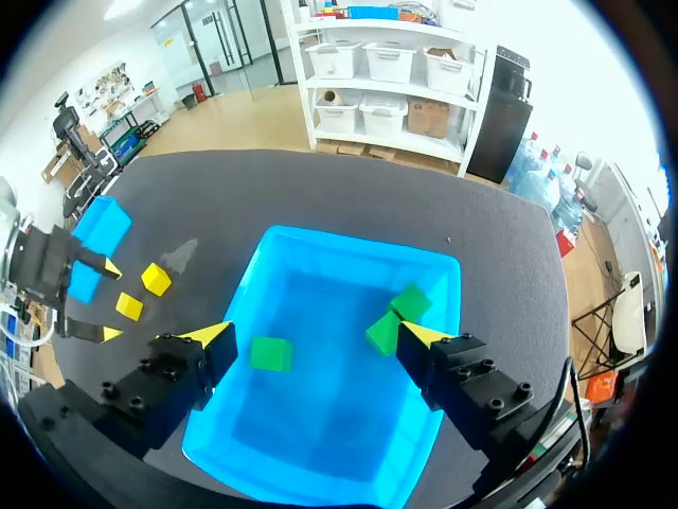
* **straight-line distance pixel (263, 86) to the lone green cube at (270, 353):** 370 centimetres.
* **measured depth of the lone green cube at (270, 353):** 17 centimetres.
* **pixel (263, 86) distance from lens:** 268 centimetres.
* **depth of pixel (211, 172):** 39 centimetres.
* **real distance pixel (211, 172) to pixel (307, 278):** 32 centimetres.
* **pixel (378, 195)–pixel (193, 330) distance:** 30 centimetres.
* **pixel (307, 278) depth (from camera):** 24 centimetres.
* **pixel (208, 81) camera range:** 265 centimetres.
